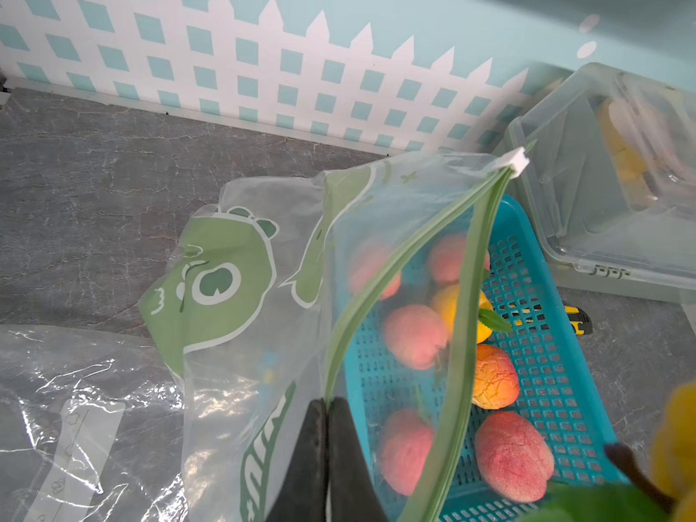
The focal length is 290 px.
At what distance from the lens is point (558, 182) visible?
38.3 centimetres

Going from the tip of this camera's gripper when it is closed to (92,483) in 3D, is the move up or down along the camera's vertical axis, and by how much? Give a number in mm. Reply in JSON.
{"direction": "down", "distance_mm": 139}

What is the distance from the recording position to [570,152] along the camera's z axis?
1.231 feet

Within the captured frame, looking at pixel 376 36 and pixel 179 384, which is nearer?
pixel 179 384

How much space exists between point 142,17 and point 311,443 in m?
0.481

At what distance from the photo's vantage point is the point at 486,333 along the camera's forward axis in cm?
36.6

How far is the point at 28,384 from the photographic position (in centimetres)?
25.9

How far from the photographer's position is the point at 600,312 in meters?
0.513

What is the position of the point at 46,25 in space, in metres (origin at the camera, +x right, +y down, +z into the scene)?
(-0.378, -0.275, 0.329)

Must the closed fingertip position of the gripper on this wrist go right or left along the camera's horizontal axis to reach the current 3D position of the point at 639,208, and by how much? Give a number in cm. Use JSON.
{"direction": "right", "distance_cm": 30.0}

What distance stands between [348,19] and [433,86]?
16.2 cm

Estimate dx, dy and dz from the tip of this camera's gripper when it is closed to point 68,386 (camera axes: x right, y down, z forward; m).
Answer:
(-0.266, 0.067, 0.171)

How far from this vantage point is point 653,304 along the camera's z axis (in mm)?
557

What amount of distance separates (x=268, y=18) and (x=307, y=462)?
439 millimetres

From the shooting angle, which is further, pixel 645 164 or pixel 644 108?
pixel 644 108

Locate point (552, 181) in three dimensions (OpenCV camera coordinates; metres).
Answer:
(0.258, -0.096, 0.389)

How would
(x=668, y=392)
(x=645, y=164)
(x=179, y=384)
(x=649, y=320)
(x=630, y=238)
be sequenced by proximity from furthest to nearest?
(x=649, y=320) > (x=668, y=392) > (x=630, y=238) > (x=645, y=164) > (x=179, y=384)

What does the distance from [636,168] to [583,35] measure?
20.9 centimetres

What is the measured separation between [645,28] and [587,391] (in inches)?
17.60

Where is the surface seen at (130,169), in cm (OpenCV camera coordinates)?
(-28.9, -11.4, 36.2)

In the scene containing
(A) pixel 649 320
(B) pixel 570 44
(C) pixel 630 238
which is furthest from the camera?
(A) pixel 649 320

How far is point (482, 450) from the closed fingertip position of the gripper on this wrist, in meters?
0.320

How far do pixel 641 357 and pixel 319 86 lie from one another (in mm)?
643

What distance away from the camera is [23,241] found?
297 mm

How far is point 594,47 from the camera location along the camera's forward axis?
16.64 inches

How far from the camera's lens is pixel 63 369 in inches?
10.66
